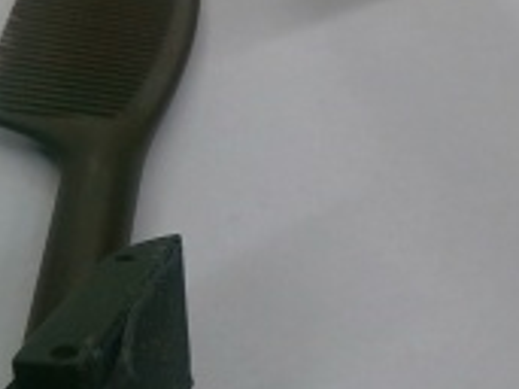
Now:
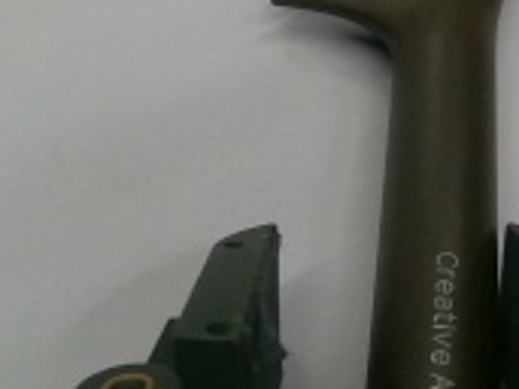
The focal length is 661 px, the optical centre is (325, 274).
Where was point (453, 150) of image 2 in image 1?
[92, 255]
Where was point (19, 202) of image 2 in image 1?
out of view
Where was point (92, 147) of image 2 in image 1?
out of view
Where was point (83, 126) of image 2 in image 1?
out of view
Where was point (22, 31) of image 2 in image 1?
out of view
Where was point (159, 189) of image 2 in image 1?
out of view
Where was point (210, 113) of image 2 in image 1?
out of view
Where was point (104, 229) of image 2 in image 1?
out of view
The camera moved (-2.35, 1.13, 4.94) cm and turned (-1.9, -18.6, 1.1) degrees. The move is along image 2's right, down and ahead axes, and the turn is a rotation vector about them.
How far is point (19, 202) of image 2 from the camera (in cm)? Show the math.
In image 1: out of view, so can't triangulate
Estimated depth ~ 12.1 cm
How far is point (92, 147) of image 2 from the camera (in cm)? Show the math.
In image 1: out of view, so can't triangulate
Estimated depth ~ 12.7 cm
